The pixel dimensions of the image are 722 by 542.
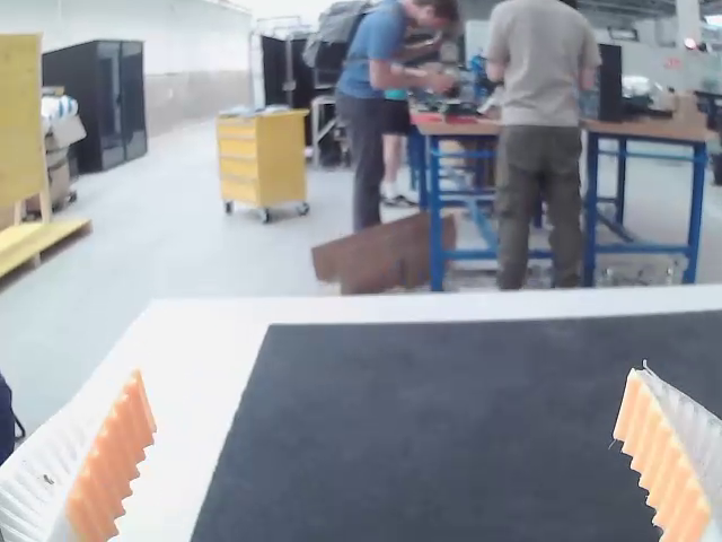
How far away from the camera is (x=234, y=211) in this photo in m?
5.043

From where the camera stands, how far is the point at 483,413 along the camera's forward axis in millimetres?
741

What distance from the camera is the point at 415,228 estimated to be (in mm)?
3140

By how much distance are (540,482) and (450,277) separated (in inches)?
111.12

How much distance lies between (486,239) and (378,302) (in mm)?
2638

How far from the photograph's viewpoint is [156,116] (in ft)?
26.772

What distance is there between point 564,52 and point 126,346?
2.062 meters

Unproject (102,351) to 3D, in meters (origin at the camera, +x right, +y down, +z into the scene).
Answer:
(-1.309, 0.316, 2.553)

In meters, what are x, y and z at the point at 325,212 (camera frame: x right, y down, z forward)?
(-0.506, -0.550, 4.920)

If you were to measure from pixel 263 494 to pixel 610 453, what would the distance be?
382mm

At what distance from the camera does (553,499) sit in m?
0.573

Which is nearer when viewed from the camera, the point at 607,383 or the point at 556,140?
the point at 607,383

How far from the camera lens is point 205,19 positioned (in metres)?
8.467

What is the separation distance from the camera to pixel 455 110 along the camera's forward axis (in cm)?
303.2

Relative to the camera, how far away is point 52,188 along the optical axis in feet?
17.463

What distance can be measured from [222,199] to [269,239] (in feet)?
3.219

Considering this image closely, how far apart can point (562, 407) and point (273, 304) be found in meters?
0.570

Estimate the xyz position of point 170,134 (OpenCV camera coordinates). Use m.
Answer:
(-3.215, -2.167, 8.456)

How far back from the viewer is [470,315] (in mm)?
1037

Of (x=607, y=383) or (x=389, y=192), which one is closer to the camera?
(x=607, y=383)

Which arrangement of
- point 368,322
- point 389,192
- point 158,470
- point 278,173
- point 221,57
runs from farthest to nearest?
1. point 221,57
2. point 389,192
3. point 278,173
4. point 368,322
5. point 158,470

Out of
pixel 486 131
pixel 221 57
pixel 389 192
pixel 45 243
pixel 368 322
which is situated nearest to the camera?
pixel 368 322
